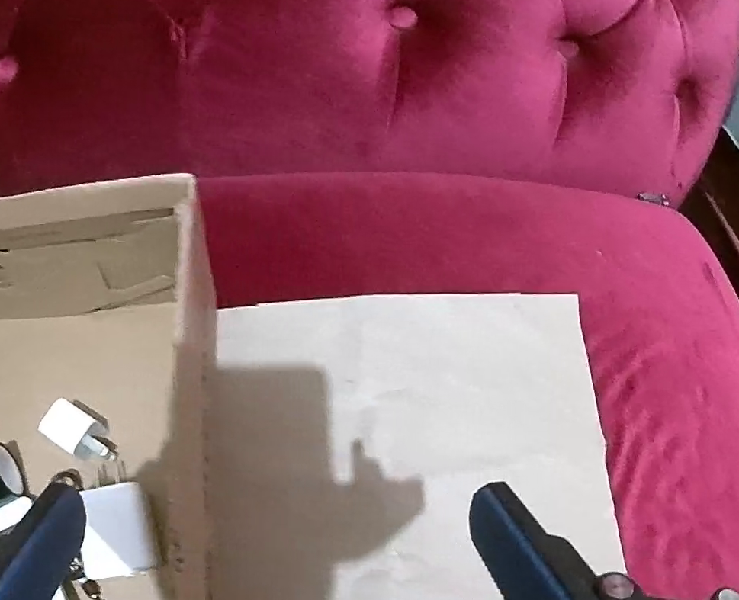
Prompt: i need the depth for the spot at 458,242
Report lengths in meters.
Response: About 0.387 m.

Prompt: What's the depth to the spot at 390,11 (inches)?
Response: About 13.8 in.

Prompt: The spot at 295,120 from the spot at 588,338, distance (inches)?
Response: About 12.0 in.

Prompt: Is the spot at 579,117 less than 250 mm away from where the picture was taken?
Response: No.

